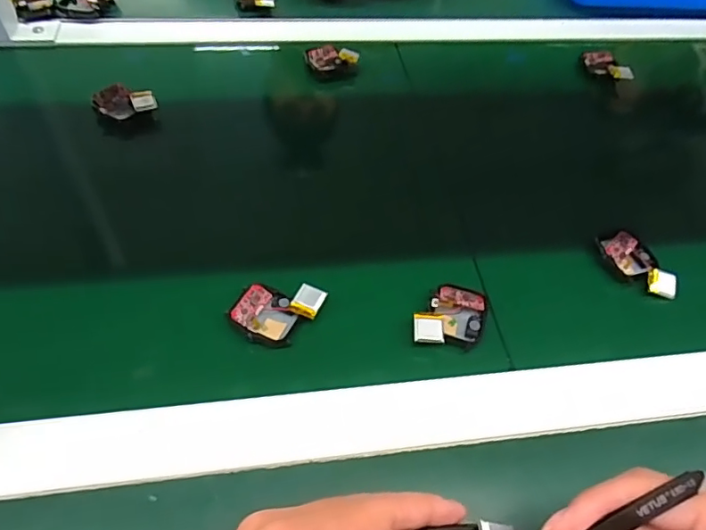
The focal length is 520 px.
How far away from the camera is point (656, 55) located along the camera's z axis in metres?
1.15

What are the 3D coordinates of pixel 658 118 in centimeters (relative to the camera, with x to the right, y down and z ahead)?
(72.0, -34.6, 123.7)

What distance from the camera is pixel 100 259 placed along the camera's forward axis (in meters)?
0.75

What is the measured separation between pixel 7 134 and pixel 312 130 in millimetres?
704

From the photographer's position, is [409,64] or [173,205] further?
[173,205]

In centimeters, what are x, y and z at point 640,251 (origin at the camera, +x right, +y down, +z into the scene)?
(21.9, -1.1, 40.0)

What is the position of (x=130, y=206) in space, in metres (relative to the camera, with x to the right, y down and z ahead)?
(-0.349, -0.092, 0.823)

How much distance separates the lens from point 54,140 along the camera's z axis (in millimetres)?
620

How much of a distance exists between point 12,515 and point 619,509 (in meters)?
0.29

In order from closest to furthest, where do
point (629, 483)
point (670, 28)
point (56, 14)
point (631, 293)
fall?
point (629, 483) → point (631, 293) → point (56, 14) → point (670, 28)

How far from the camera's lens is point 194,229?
914 millimetres

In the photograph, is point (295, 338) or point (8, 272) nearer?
point (295, 338)

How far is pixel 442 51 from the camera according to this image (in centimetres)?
57.6

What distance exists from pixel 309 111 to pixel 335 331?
902 mm

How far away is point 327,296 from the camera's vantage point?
0.35m

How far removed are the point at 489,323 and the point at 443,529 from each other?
6.08 inches

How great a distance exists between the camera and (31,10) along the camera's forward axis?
1.796 ft

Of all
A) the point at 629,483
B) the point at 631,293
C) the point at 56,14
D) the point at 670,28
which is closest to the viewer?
the point at 629,483

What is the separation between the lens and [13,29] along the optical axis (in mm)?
523

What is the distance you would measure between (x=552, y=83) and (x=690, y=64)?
79.1 centimetres

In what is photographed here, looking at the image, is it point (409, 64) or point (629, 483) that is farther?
point (409, 64)

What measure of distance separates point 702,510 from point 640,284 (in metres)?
0.20

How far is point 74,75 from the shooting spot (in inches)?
25.09
